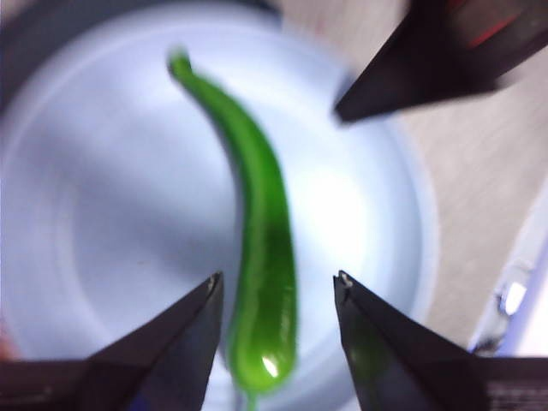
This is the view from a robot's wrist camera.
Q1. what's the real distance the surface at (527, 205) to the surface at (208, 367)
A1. 13.7 inches

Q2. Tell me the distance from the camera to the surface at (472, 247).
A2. 13.1 inches

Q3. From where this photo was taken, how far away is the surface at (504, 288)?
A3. 13.0 inches

